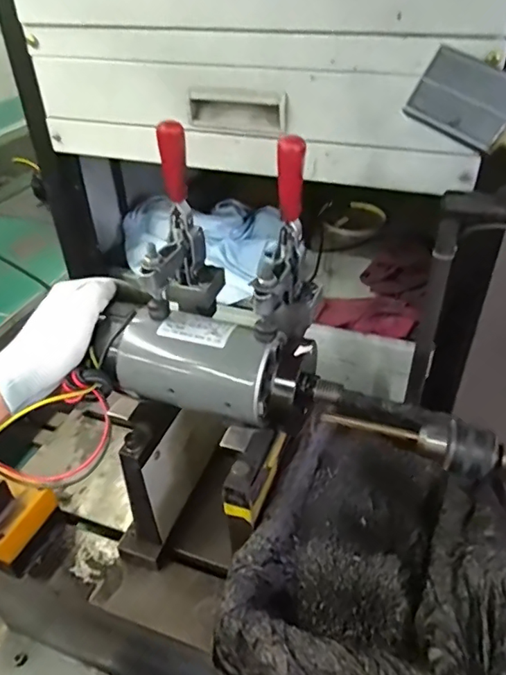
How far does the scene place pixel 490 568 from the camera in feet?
1.24

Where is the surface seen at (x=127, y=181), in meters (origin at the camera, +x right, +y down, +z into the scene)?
(-0.219, -0.272, 0.883)

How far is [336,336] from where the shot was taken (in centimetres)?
64.7

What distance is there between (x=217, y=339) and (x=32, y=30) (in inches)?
16.44

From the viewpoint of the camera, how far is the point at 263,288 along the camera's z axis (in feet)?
1.22

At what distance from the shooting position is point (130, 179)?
88.7 cm

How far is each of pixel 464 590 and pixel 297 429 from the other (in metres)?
0.20

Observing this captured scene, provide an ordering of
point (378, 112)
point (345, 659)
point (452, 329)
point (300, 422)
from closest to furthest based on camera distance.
point (345, 659)
point (378, 112)
point (300, 422)
point (452, 329)

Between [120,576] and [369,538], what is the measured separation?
0.25 meters

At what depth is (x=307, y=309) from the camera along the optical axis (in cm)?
45.0

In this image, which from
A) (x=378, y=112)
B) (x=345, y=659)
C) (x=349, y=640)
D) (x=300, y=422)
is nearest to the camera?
(x=345, y=659)

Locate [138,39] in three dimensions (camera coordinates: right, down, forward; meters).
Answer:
(-0.118, -0.306, 0.519)

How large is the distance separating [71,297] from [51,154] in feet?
1.00

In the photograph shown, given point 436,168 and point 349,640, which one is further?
point 436,168

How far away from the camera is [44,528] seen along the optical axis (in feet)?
1.75

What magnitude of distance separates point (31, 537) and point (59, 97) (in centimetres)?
48.6

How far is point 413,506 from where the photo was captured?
19.70 inches

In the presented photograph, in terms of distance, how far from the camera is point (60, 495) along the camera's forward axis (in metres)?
0.58

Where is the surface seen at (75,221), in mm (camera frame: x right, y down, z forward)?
(-252, -165, 723)

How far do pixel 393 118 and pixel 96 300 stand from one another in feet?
1.04

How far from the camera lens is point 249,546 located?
0.42 m

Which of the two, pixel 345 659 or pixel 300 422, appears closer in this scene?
pixel 345 659

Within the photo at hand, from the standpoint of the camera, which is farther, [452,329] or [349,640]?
[452,329]
